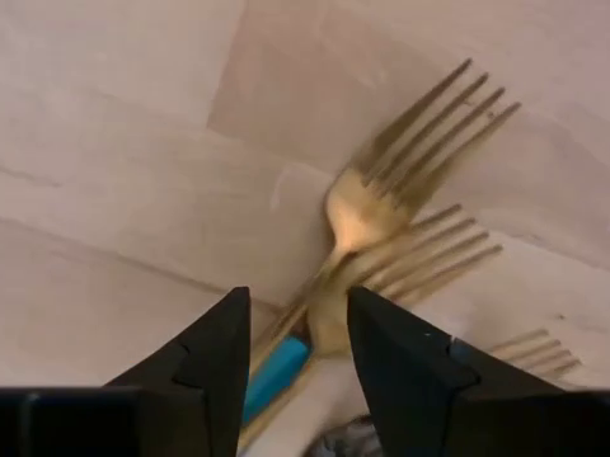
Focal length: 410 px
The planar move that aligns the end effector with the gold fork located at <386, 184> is 27 millimeters to the right and 24 millimeters up.
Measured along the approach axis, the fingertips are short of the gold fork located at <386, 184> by 28 millimeters.
